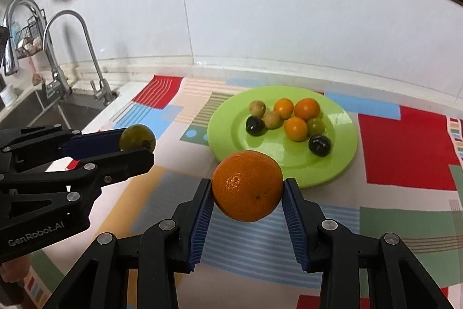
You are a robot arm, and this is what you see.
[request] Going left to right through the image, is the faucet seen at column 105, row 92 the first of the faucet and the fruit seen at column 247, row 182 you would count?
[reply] yes
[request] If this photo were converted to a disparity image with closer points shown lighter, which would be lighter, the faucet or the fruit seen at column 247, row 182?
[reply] the fruit
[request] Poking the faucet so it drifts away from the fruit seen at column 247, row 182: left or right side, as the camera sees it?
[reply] right
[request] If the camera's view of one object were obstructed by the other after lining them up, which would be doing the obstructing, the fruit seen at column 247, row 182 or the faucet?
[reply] the fruit
